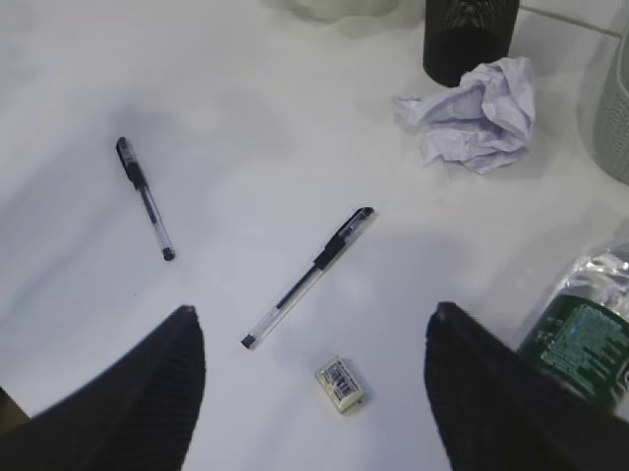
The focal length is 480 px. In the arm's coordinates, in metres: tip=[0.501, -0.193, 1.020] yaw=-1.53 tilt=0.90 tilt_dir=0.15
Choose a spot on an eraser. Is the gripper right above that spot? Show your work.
Eraser: at (339, 384)
Where the gripper would land: (354, 406)
Offset right in the picture: about -0.009 m
Offset up in the picture: about 0.014 m
Picture right, in the arm's axes = (cos(yaw), sin(yaw)) = (cos(-1.53), sin(-1.53)) = (0.041, -0.999)
Picture up, in the arm's axes = (-sin(yaw), cos(yaw)) = (0.999, 0.041)
Move = offset right * picture right + offset up * picture up = -0.009 * (0.041, -0.999) + 0.014 * (0.999, 0.041) = (0.014, 0.010) m
Goal = tip + move = (0.501, -0.193) + (0.014, 0.010) = (0.515, -0.183) m
Length of the move = sqrt(0.014^2 + 0.010^2) = 0.017 m
Lined up (within 0.02 m)? 0.017 < 0.02, so yes
